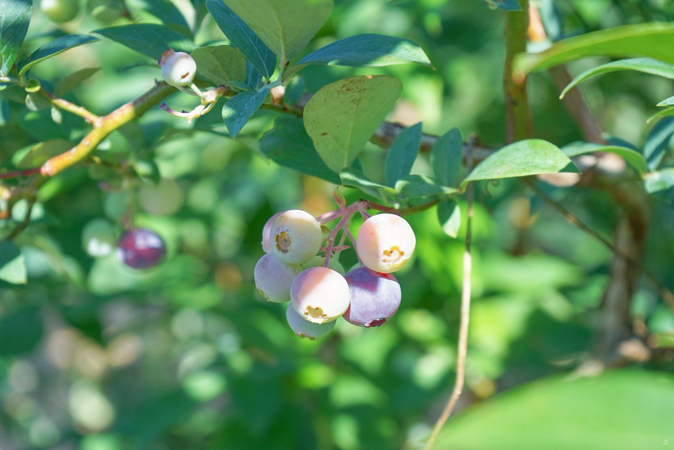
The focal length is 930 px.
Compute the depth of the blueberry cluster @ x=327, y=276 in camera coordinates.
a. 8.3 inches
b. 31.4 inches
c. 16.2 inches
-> a. 8.3 inches
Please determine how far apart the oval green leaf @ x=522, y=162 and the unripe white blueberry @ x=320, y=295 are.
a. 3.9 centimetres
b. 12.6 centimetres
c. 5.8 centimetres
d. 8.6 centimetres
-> c. 5.8 centimetres
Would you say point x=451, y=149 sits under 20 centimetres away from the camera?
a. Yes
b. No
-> b. No
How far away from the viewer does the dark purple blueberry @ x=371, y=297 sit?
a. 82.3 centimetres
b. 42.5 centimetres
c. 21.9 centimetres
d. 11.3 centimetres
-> c. 21.9 centimetres
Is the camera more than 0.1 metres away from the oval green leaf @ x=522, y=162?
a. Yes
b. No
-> a. Yes
